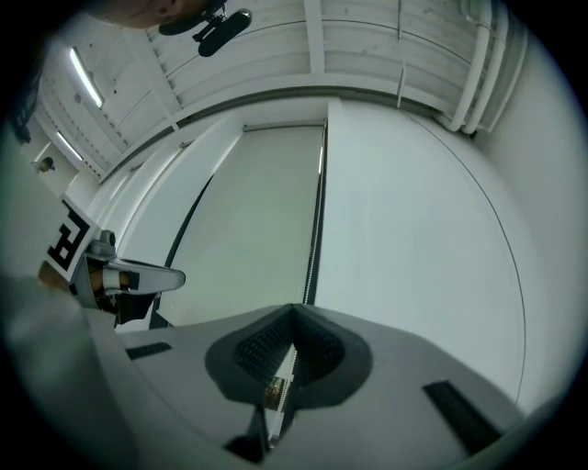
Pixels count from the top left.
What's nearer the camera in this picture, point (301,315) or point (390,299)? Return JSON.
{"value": "point (301,315)"}
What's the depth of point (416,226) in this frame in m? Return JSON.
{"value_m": 0.27}
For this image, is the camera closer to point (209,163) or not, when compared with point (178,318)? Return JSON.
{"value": false}
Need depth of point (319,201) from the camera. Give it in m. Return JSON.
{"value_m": 0.62}
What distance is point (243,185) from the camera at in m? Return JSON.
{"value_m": 0.71}
